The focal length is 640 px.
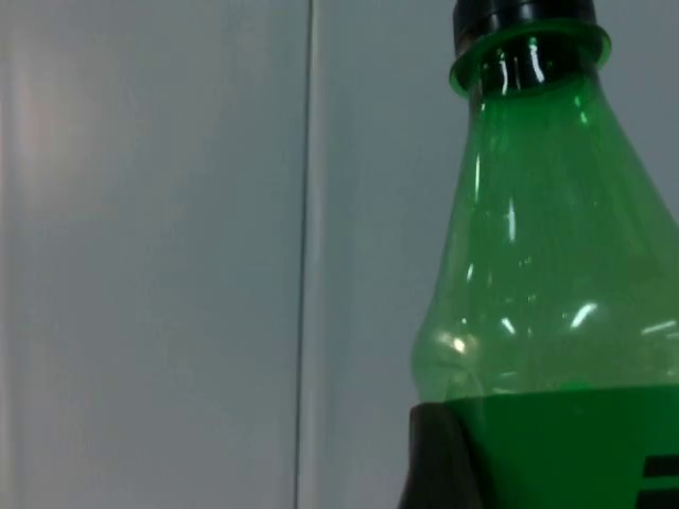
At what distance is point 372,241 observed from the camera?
50.9 centimetres

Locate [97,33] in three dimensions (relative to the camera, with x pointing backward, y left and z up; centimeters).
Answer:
(-52.3, 19.3, 19.2)

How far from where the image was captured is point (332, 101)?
49.6 centimetres

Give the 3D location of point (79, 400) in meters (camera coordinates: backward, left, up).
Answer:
(-0.583, 0.232, -0.114)

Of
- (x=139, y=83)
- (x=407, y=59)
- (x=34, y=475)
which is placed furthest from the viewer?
(x=34, y=475)

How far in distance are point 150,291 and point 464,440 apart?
0.484m

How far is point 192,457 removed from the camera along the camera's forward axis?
1.844 ft

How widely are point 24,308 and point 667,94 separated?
54.2 cm

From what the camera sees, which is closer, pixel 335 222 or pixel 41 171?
pixel 335 222

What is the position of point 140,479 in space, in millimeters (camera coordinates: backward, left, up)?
(-579, 176, -184)

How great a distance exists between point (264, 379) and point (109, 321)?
0.148 metres

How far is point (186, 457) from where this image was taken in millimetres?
564

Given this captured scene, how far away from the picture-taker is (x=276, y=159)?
508 mm

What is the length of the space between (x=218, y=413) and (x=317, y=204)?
197 millimetres

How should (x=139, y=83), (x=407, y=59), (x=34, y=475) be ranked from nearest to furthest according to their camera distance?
(x=407, y=59), (x=139, y=83), (x=34, y=475)

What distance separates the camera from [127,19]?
51.6 cm

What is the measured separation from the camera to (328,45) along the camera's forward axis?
0.490 m

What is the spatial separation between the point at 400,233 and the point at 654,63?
0.682 feet

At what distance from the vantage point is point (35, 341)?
584 mm

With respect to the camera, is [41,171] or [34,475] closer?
[41,171]

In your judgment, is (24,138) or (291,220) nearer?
(291,220)

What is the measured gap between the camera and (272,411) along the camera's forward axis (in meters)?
0.538

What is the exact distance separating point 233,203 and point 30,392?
0.267 m
